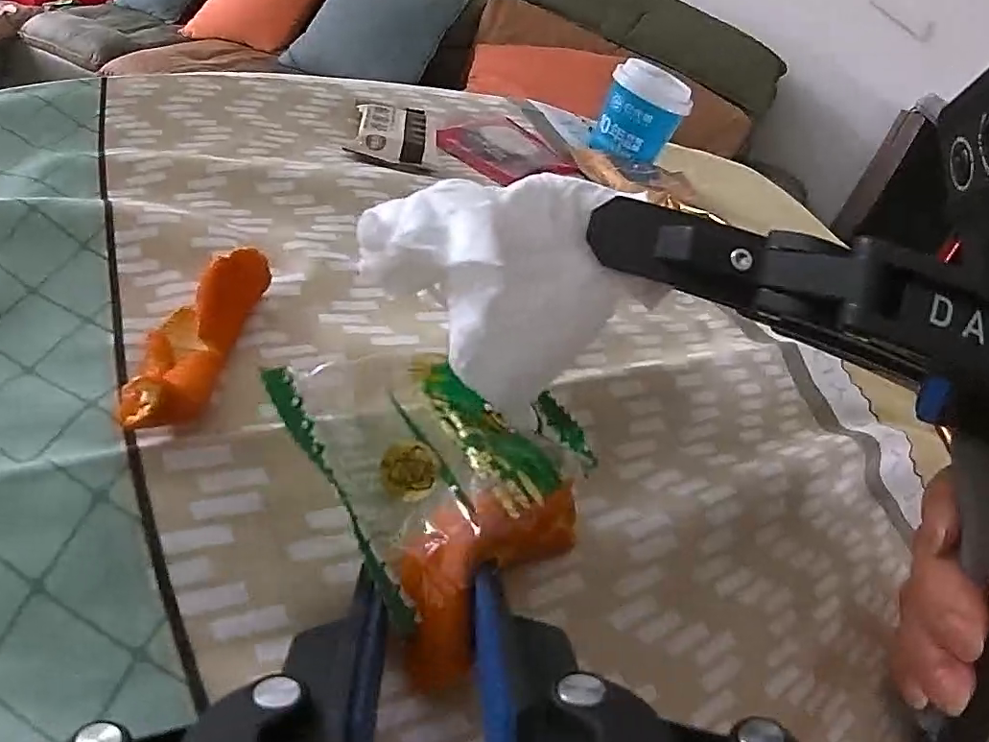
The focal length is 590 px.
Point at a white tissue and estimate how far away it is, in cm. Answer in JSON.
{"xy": [513, 270], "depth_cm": 12.1}
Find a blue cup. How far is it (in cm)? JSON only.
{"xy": [647, 106], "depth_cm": 32.6}
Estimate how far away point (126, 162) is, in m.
0.200
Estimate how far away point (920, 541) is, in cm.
12.5
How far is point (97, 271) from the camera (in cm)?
16.3
